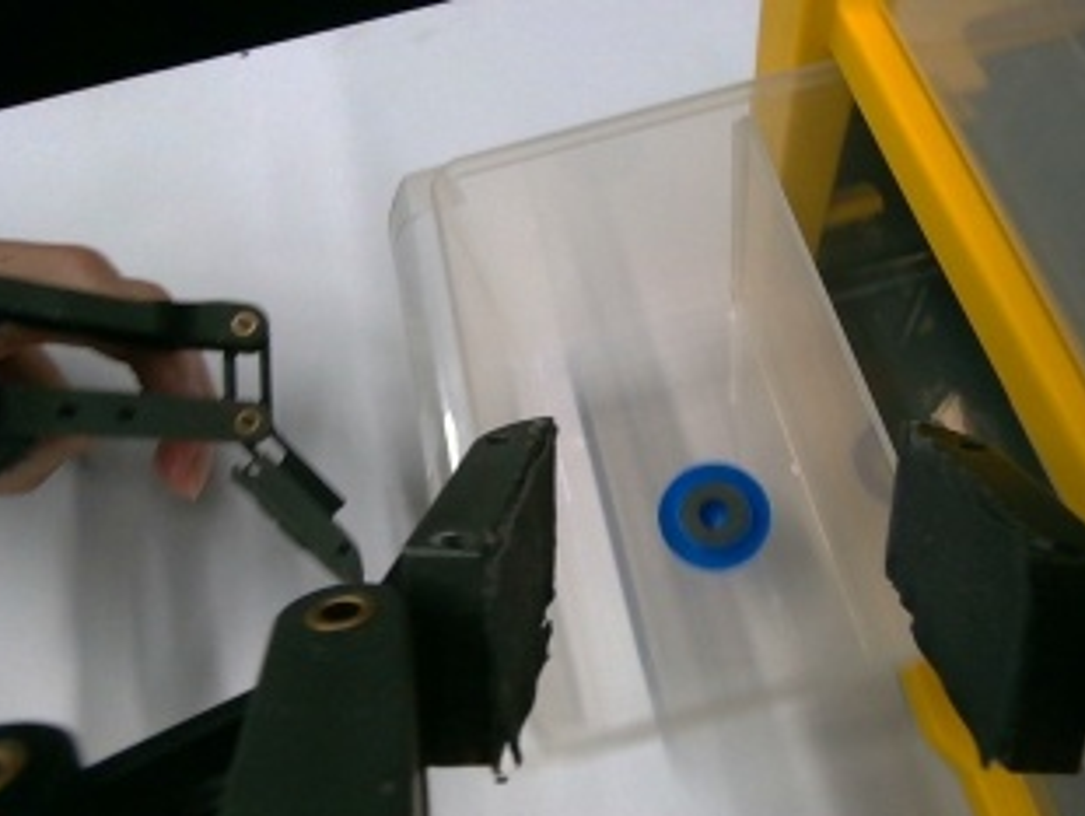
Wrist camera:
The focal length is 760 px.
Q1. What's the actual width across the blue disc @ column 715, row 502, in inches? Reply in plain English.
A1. The physical width of the blue disc @ column 715, row 502 comes out to 1.1 inches.

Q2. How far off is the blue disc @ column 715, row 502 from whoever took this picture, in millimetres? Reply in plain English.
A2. The estimated depth of the blue disc @ column 715, row 502 from the camera is 205 millimetres.

